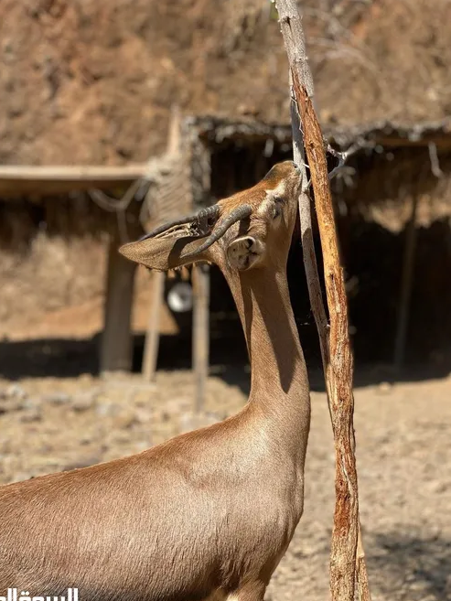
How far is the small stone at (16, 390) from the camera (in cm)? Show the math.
Endpoints: (5, 393), (26, 393)
Physical span ≈ 29.1 cm
Span in the image = 26 − 5 = 21 px
Focal length ≈ 780 px
Distance = focal length × physical span ÷ span in the image = 780 × 29.1 ÷ 21 = 1080.9 cm
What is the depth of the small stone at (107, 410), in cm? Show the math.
Endpoints: (96, 411), (119, 408)
Physical span ≈ 28.2 cm
Span in the image = √((119 − 96)² + (411 − 408)²) = 23 px
Distance = focal length × physical span ÷ span in the image = 780 × 28.2 ÷ 23 = 956.3 cm
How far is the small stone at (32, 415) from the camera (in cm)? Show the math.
Endpoints: (20, 418), (42, 416)
Physical span ≈ 26.0 cm
Span in the image = √((42 − 20)² + (418 − 416)²) = 22 px
Distance = focal length × physical span ÷ span in the image = 780 × 26.0 ÷ 22 = 921.8 cm
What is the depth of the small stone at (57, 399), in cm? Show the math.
Endpoints: (43, 399), (71, 399)
Physical span ≈ 36.0 cm
Span in the image = 71 − 43 = 28 px
Distance = focal length × physical span ÷ span in the image = 780 × 36.0 ÷ 28 = 1002.9 cm
